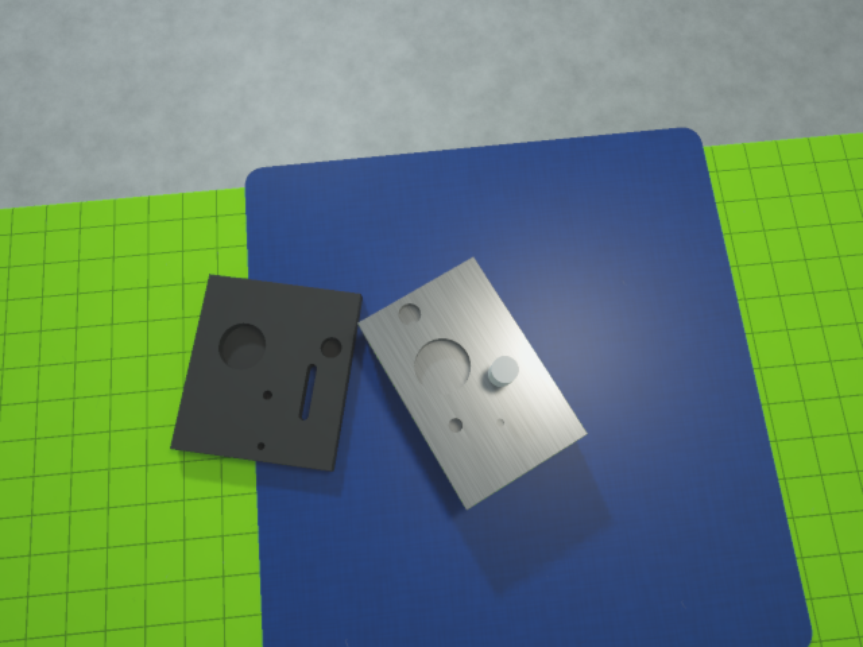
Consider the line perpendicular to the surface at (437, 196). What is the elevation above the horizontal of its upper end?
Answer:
approximately 90°
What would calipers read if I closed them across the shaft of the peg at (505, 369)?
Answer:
approximately 0.018 meters
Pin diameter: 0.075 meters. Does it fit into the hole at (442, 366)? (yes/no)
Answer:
no
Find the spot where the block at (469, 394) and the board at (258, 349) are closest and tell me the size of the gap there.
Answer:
approximately 0.005 meters
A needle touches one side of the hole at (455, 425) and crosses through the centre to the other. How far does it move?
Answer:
approximately 0.009 meters
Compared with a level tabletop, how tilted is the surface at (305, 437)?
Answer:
approximately 0°
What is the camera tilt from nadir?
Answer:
approximately 13°
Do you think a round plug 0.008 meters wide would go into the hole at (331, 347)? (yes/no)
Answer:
yes
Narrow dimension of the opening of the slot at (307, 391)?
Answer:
approximately 0.007 meters
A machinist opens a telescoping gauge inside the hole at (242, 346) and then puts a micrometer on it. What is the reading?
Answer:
approximately 0.034 meters
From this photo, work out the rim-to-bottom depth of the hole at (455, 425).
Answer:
approximately 0.010 meters
